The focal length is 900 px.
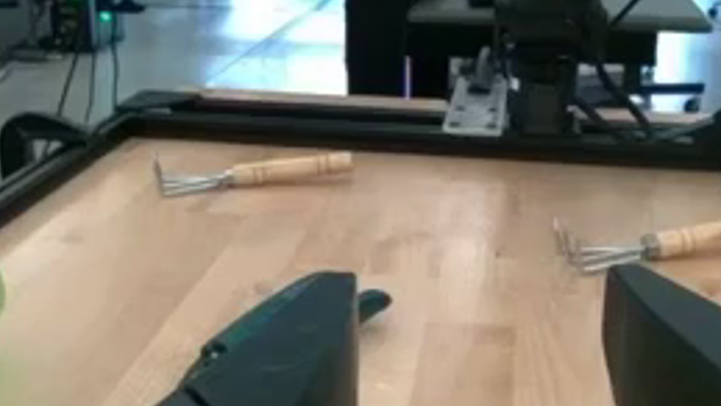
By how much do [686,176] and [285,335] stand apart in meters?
0.683

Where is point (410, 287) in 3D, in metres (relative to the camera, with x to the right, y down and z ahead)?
(0.030, 0.050, 0.540)

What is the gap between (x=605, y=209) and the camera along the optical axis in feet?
2.138

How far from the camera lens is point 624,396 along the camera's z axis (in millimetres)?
99

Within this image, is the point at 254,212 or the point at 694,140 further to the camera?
the point at 694,140

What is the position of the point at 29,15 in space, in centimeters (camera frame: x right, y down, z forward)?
(-166.4, -95.0, 453.9)

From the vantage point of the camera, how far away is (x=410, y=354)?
46.9 centimetres

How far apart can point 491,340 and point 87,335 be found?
21.4 centimetres

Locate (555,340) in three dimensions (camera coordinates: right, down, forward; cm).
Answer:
(10.4, 7.2, 48.0)

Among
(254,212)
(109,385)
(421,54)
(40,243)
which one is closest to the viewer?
(109,385)

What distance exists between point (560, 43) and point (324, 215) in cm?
25.4

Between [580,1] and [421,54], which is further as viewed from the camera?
[421,54]

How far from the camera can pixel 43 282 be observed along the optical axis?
1.787ft

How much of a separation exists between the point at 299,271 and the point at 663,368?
478 mm

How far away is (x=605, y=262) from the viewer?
1.850 ft

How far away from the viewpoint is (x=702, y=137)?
732 millimetres

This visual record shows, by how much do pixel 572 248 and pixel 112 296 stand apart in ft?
0.937

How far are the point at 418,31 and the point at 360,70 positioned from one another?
8.8 cm

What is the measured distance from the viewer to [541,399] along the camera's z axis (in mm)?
431

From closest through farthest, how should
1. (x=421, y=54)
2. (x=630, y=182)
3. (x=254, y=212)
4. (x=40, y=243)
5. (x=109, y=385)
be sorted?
(x=109, y=385), (x=40, y=243), (x=254, y=212), (x=630, y=182), (x=421, y=54)

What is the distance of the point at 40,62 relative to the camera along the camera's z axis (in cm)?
457.8

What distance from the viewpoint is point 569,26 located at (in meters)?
0.709
